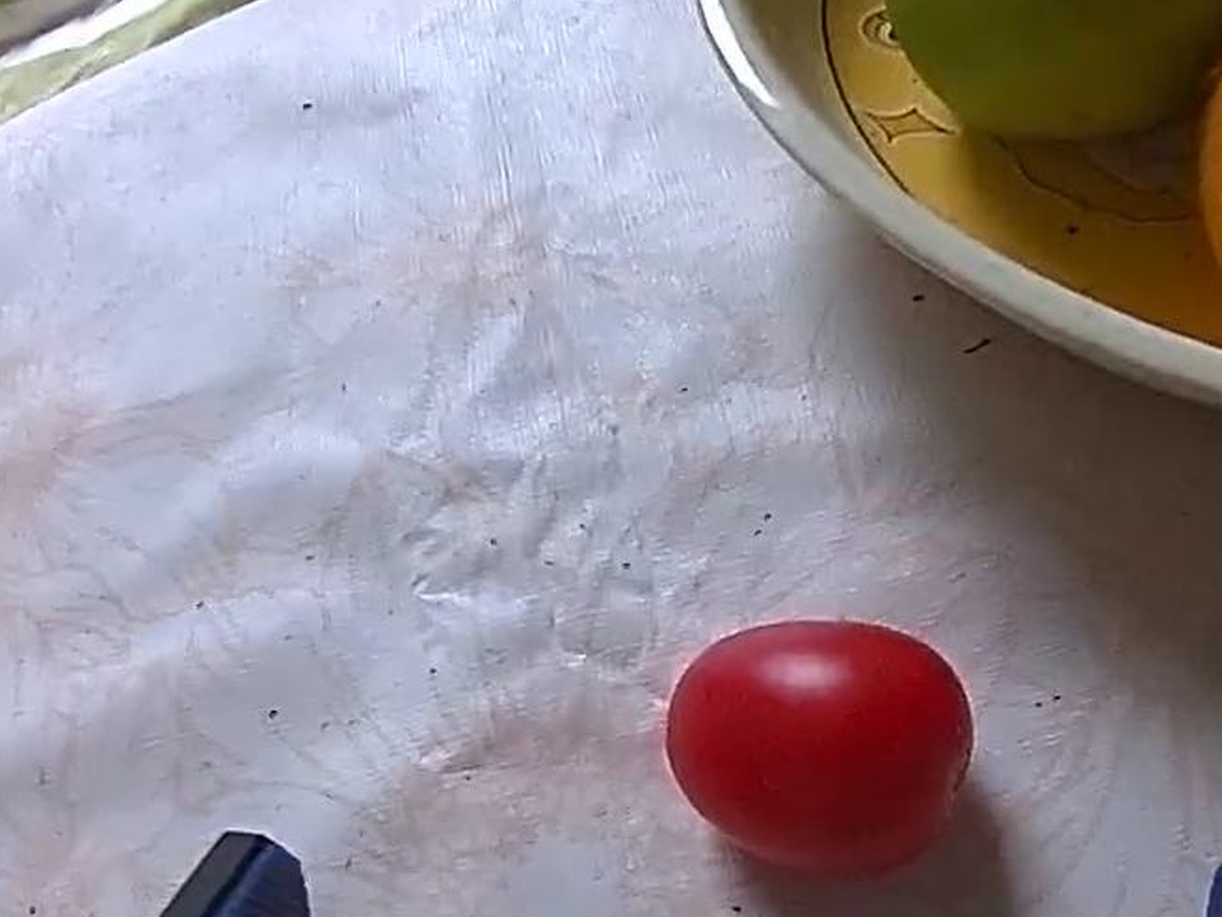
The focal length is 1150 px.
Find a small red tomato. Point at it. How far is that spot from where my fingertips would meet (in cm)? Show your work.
Where the fingertips would meet: pixel (760, 848), depth ≈ 12.9 cm
Small red tomato: pixel (817, 741), depth ≈ 12.2 cm
Ahead = object depth - fingertip depth = 12.2 - 12.9 = -0.7 cm
Right of the fingertips ≈ 0.6 cm
Down from the fingertips ≈ -1.4 cm
Total distance = sqrt(ahead^2 + right^2 + down^2) = sqrt((-0.7)^2 + 0.6^2 + (-1.4)^2) = 1.7 cm
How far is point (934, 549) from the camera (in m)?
0.153
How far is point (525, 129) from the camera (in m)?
0.196
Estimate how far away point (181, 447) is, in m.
0.180
